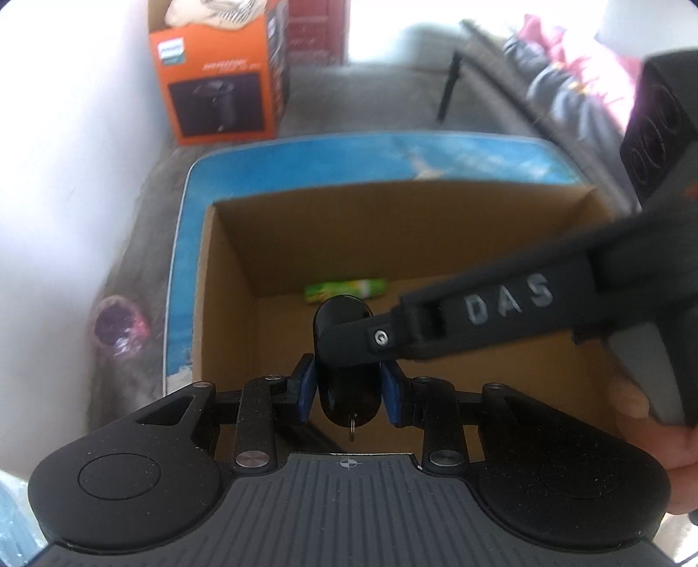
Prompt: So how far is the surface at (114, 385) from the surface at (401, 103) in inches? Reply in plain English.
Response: About 61.5 inches, straight-line.

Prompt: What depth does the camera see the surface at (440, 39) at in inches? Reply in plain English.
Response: It's about 56.3 inches away.

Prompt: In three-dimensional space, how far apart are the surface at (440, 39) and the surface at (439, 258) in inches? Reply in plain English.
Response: 73.5 inches or so.

